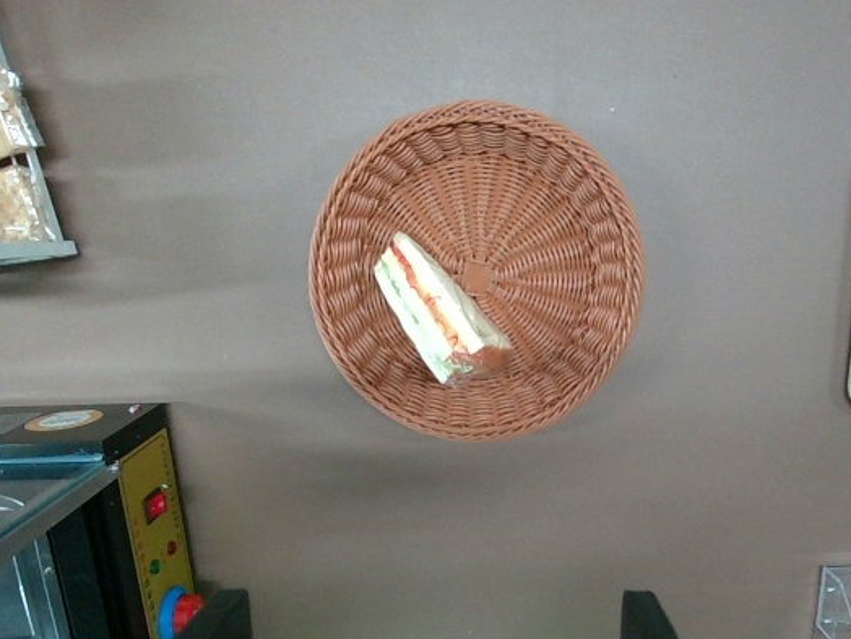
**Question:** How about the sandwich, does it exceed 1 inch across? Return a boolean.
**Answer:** true

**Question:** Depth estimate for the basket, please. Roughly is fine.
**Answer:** 23 inches

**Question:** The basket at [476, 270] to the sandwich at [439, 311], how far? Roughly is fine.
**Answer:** 4 inches

